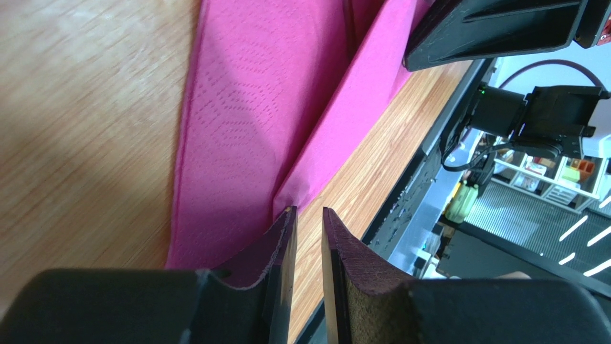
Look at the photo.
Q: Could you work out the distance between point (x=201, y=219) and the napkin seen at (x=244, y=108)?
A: 3.9 cm
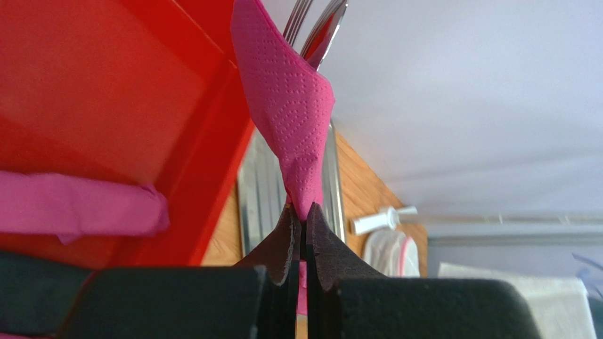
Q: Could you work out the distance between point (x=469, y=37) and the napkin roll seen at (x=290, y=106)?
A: 45.1 cm
